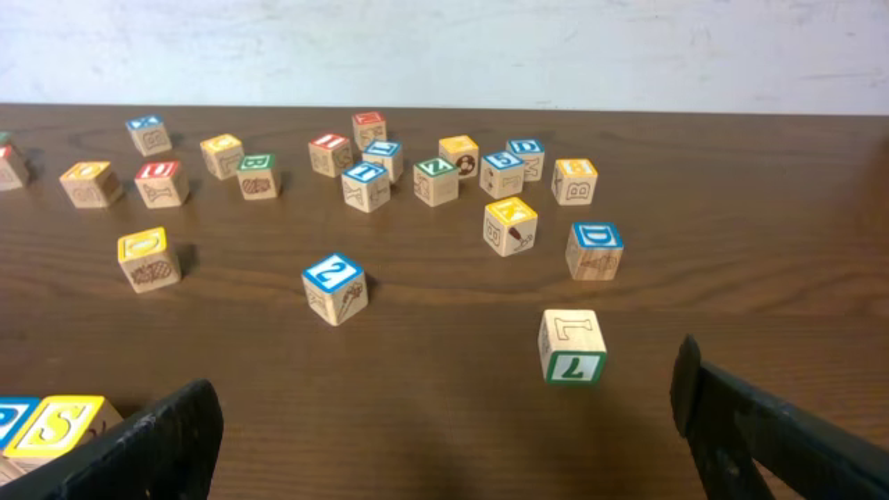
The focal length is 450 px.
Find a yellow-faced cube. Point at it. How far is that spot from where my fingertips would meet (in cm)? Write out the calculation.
Where the fingertips would meet: at (439, 413), depth ≈ 9.5 cm
Yellow-faced cube: at (510, 217), depth ≈ 33.6 cm
Ahead = object depth - fingertip depth = 33.6 - 9.5 = 24.1 cm
Right of the fingertips ≈ 5.3 cm
Down from the fingertips ≈ -5.8 cm
Total distance = √(ahead² + right² + down²) = √(24.1² + 5.3² + (-5.8)²) = 25.3 cm
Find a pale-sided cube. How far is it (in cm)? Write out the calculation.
Location: (335, 284)
Edges: (319, 262), (354, 314)
Size in the image = √((354 - 319)² + (314 - 262)²) = 63 px
Real size ≈ 4.1 cm
Distance from the camera = focal length · real size / size in the image = 450 · 4.1 / 63 = 29.3 cm
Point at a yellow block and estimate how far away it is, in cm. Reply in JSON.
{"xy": [143, 243], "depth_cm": 31.1}
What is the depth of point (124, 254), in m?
0.302
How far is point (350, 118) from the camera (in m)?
0.555
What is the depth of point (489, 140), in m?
0.506
